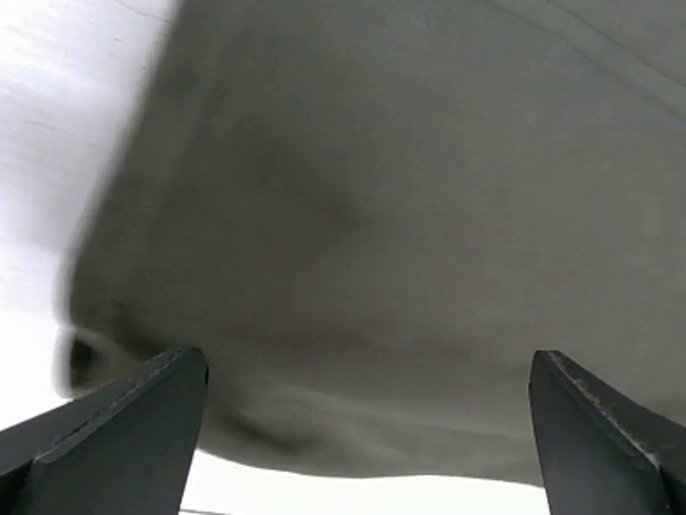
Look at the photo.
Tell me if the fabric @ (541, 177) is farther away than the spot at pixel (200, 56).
Yes
